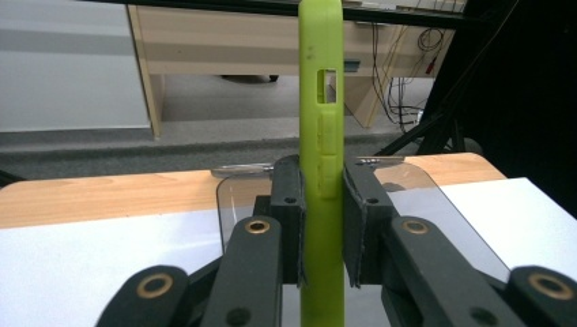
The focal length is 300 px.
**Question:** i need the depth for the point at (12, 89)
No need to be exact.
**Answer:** 1144 mm

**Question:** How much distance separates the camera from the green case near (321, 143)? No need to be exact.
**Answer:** 94 mm

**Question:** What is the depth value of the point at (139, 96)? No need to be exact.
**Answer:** 1288 mm

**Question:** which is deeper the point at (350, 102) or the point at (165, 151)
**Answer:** the point at (350, 102)

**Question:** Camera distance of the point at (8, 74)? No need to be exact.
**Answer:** 1105 mm

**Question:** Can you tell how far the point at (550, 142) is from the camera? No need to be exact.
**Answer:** 1151 mm

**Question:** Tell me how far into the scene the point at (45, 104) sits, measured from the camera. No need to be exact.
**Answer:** 1210 mm

